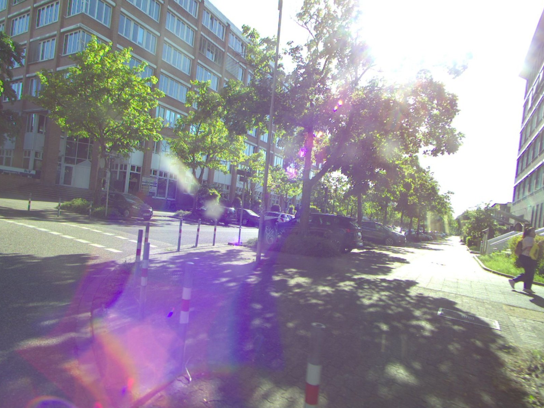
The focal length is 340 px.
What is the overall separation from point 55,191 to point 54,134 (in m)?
6.03

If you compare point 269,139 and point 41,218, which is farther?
point 41,218

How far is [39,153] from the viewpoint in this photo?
32.0m

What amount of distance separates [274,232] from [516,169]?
5148 centimetres

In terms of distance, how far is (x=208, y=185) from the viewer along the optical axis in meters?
45.0

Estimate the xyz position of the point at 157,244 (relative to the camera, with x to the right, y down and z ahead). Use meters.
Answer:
(-3.69, 1.27, 10.60)

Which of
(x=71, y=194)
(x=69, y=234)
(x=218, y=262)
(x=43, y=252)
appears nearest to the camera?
(x=43, y=252)

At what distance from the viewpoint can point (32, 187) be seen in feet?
89.6

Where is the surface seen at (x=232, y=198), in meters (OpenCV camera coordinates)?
(-5.97, -0.82, 49.75)

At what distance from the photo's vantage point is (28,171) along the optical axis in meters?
27.9

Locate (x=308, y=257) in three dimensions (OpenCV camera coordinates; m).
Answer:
(1.16, 1.66, 10.87)

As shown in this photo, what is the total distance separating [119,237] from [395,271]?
8.70 metres

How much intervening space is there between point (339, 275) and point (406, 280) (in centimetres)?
170

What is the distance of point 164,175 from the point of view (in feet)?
125

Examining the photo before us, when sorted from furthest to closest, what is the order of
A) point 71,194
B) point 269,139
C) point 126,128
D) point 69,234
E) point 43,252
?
point 71,194
point 126,128
point 69,234
point 269,139
point 43,252

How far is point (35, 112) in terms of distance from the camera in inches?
1220

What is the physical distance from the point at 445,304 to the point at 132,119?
630 inches

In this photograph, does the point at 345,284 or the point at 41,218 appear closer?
the point at 345,284

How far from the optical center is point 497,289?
27.8 ft

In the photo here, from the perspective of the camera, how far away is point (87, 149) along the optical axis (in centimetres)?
3456

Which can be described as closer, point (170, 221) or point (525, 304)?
point (525, 304)

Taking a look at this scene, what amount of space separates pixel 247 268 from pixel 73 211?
14.6m

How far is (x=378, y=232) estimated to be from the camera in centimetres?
2517
